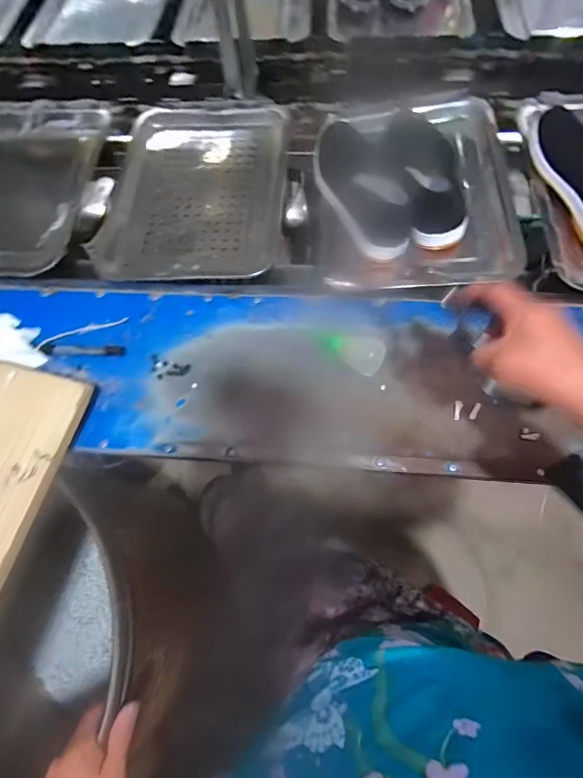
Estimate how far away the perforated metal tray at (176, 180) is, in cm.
58.5
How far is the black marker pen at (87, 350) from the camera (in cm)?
53.1
